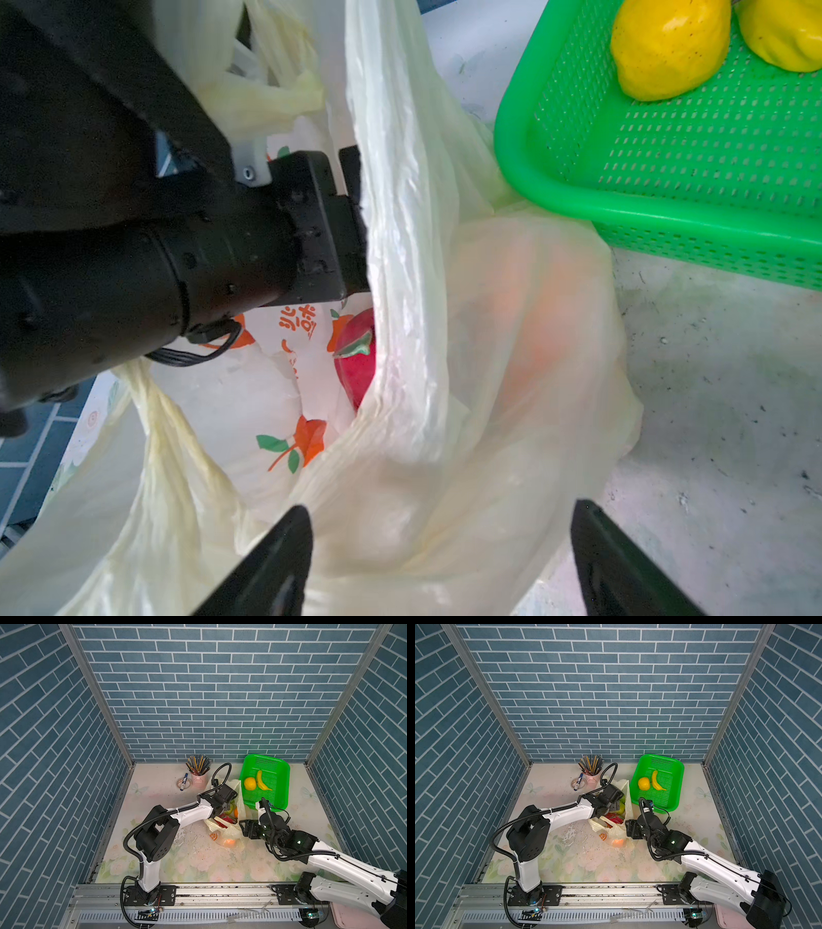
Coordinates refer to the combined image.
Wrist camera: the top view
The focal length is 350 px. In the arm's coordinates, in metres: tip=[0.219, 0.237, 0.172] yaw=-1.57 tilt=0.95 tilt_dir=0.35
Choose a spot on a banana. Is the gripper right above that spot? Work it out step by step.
Banana: pixel (813, 37)
Going straight down, the gripper lands at: (542, 494)
Offset right in the image ≈ 0.206 m
Offset up in the image ≈ 0.249 m
Image right, in the arm's axes = (cos(yaw), sin(yaw)) = (cos(-1.57), sin(-1.57)) = (0.001, -1.000)
Image up, in the arm's axes = (-sin(yaw), cos(yaw)) = (1.000, 0.001)
Move = offset right × image right + offset up × image up = 0.206 × (0.001, -1.000) + 0.249 × (1.000, 0.001) = (0.249, -0.206) m
New position = tip + move = (0.219, 0.237) + (0.249, -0.206) = (0.468, 0.031) m
Distance to move = √(0.249² + (-0.206)²) = 0.323 m
Lined up (within 0.02 m)? 0.323 ≥ 0.02, so no
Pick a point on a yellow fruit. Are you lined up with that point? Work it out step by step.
Yellow fruit: pixel (666, 48)
Going straight down, the gripper lands at: (542, 494)
Offset right in the image ≈ 0.123 m
Offset up in the image ≈ 0.253 m
Image right, in the arm's axes = (cos(yaw), sin(yaw)) = (cos(-1.57), sin(-1.57)) = (0.001, -1.000)
Image up, in the arm's axes = (-sin(yaw), cos(yaw)) = (1.000, 0.001)
Move = offset right × image right + offset up × image up = 0.123 × (0.001, -1.000) + 0.253 × (1.000, 0.001) = (0.253, -0.123) m
New position = tip + move = (0.219, 0.237) + (0.253, -0.123) = (0.472, 0.114) m
Distance to move = √(0.253² + (-0.123)²) = 0.281 m
Lined up (within 0.02 m)? 0.281 ≥ 0.02, so no
